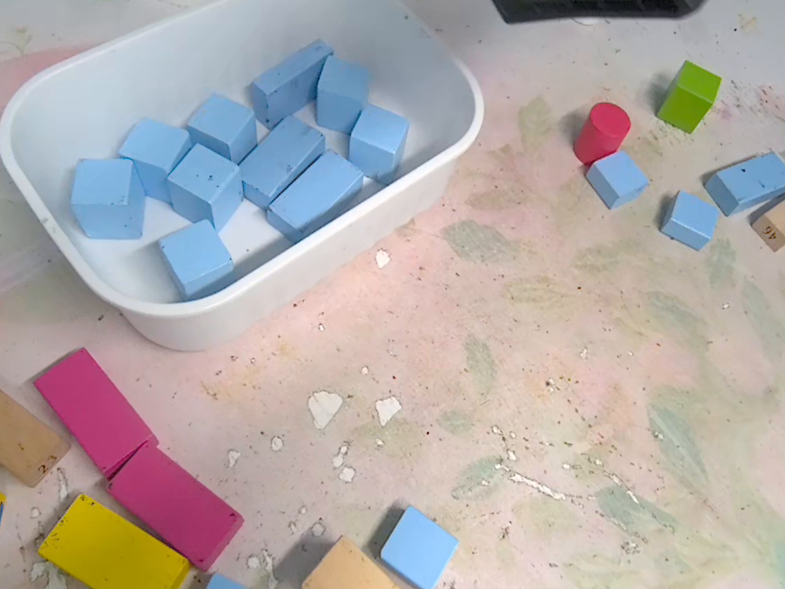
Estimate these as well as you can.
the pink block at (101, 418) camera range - 299 millimetres
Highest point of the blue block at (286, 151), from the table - 24 millimetres
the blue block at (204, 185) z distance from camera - 335 millimetres
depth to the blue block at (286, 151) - 371 millimetres
